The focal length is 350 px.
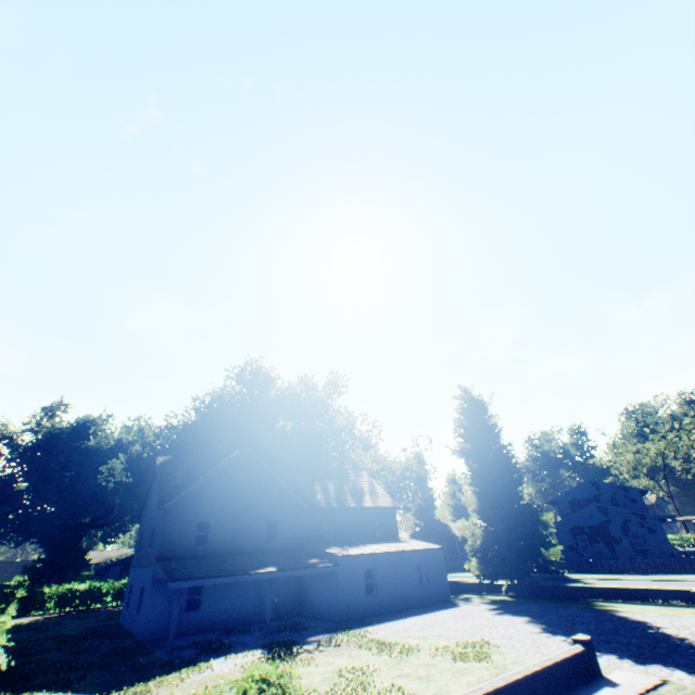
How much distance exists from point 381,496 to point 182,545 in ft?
60.1

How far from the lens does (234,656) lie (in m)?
15.2

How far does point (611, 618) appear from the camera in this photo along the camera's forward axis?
17188 mm

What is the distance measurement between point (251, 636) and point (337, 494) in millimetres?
13788

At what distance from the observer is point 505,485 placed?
2688 cm

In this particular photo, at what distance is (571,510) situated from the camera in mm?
48906

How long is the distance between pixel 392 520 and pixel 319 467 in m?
8.80

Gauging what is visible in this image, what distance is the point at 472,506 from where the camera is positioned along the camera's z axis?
27.4 meters

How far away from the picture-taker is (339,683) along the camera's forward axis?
36.9ft

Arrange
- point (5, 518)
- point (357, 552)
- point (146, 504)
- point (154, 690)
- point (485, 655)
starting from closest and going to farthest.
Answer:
point (154, 690) < point (485, 655) < point (357, 552) < point (146, 504) < point (5, 518)

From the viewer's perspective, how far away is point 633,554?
36.8 m

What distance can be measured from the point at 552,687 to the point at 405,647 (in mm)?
7198

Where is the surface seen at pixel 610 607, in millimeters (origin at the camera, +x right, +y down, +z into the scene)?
(14872, 14688, 19625)

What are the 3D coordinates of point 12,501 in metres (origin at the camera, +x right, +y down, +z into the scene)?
(-48.62, 22.30, 50.44)

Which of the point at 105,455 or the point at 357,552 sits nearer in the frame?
the point at 357,552

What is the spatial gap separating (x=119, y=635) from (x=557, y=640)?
24.1 metres

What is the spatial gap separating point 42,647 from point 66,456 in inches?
1645

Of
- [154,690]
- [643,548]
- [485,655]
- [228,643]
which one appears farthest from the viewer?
[643,548]

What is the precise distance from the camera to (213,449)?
38500mm

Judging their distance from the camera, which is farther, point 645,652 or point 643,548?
point 643,548

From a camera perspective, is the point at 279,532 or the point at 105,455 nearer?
the point at 279,532

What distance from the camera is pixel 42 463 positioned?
5406 cm

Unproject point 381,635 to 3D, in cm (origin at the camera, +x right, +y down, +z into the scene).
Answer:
(167, 1404, 1692)
